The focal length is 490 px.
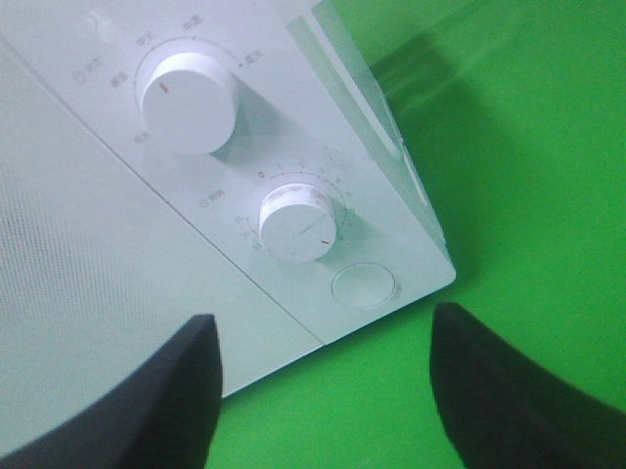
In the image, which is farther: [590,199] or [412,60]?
[412,60]

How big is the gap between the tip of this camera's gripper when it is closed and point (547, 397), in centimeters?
5.4

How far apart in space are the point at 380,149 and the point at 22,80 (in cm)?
18.4

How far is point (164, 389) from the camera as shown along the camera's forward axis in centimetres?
9.0

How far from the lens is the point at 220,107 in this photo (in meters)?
0.19

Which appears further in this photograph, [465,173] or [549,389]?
[465,173]

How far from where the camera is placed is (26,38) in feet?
0.63

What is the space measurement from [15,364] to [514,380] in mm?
311

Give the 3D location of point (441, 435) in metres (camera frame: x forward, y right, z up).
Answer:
(0.105, 0.027, -0.046)

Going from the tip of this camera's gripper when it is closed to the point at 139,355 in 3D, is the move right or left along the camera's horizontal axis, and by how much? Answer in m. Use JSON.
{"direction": "left", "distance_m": 0.032}

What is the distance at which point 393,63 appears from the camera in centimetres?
61.2

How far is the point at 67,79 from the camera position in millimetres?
202

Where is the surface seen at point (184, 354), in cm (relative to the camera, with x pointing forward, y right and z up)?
(10.1, -2.7, -2.8)

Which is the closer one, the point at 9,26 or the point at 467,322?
the point at 467,322

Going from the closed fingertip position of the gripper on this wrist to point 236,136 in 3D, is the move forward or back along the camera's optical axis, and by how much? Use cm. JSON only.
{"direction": "forward", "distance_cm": 9.7}

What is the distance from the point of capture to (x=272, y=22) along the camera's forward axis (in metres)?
0.19

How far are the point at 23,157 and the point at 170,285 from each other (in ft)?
0.31

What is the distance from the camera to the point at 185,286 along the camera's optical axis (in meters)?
0.27

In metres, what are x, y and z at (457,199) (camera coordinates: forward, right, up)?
(0.356, 0.105, 0.012)

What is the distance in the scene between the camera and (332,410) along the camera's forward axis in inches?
11.12

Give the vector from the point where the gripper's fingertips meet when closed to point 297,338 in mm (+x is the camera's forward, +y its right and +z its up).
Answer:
(178, -10, -43)

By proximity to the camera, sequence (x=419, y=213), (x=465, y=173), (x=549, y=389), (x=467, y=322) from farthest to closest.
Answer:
1. (x=465, y=173)
2. (x=419, y=213)
3. (x=467, y=322)
4. (x=549, y=389)

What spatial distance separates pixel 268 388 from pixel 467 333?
24.3 cm

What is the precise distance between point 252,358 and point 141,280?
0.286 feet

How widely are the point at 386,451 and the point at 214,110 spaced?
0.18 m

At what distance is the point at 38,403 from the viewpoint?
0.33m

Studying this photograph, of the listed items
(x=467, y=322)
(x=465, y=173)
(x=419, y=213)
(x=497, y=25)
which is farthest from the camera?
(x=497, y=25)
